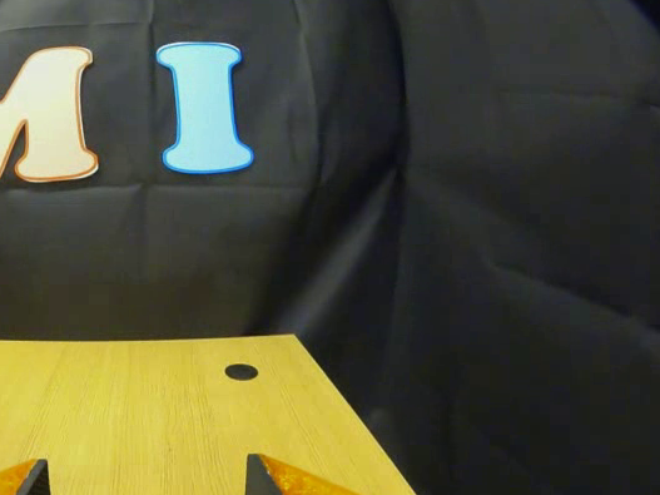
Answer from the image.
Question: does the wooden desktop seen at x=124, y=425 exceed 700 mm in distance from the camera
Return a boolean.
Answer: false

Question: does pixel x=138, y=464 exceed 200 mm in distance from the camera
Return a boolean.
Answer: true

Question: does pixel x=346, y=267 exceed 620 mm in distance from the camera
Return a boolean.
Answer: true

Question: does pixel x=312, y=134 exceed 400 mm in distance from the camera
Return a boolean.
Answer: true

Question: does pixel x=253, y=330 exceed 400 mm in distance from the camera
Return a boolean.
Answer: true

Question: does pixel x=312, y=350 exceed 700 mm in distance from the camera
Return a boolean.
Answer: true

